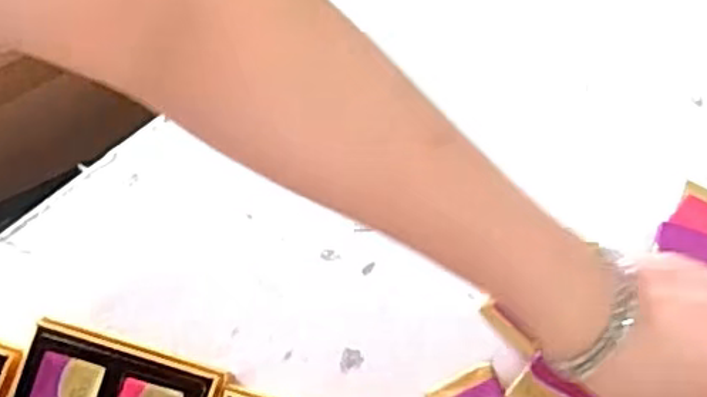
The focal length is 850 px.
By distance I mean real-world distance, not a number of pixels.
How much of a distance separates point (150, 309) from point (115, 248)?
0.134 feet

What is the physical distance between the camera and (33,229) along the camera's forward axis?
48.3 cm

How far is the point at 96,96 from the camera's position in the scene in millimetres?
604

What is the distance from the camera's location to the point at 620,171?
0.48 m

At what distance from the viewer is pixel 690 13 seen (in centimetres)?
49.5

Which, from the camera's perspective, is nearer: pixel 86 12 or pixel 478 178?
pixel 86 12

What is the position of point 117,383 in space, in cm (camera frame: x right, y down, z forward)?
(-12.0, 9.4, 43.4)

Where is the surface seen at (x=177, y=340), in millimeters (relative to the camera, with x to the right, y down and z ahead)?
(-97, 78, 467)

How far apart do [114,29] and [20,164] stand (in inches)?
15.76

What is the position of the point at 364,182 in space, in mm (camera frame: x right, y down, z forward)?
(4, -6, 331)

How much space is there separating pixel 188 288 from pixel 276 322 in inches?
2.12

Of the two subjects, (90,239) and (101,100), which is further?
(101,100)

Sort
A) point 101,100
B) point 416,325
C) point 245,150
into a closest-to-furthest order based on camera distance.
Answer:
point 245,150 → point 416,325 → point 101,100

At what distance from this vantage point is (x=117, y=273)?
1.574ft

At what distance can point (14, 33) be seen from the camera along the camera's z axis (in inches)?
10.43

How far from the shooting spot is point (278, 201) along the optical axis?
482 millimetres

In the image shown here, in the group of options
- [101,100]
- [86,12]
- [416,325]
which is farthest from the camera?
[101,100]

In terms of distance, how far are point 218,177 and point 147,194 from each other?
0.04 metres

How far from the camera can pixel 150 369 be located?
436 mm

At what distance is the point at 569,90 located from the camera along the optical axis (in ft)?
1.64

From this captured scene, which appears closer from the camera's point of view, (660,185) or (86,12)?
(86,12)

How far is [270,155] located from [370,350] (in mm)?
172

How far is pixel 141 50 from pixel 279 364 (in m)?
0.23
